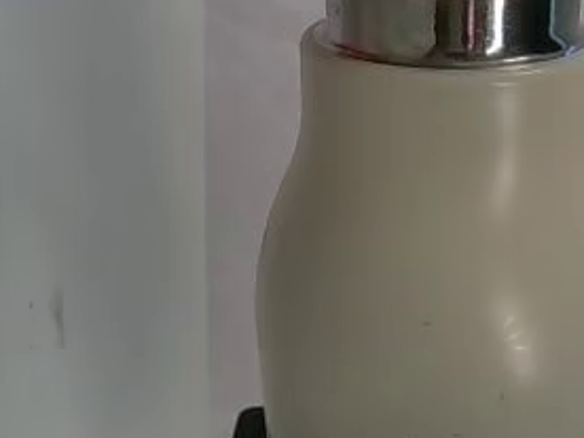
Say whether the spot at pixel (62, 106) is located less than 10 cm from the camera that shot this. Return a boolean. False
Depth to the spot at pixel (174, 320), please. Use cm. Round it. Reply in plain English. It's about 39 cm away.
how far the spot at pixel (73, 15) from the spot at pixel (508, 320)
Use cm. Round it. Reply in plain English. About 22 cm apart.
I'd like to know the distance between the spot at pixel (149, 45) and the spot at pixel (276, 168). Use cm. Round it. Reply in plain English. Around 16 cm.
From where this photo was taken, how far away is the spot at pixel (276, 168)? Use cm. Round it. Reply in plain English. 51 cm, roughly.
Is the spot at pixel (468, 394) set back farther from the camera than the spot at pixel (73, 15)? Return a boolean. False
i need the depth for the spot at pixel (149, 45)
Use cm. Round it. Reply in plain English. Maybe 37 cm.
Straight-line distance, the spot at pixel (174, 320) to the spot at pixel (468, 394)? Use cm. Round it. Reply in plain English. Around 27 cm.
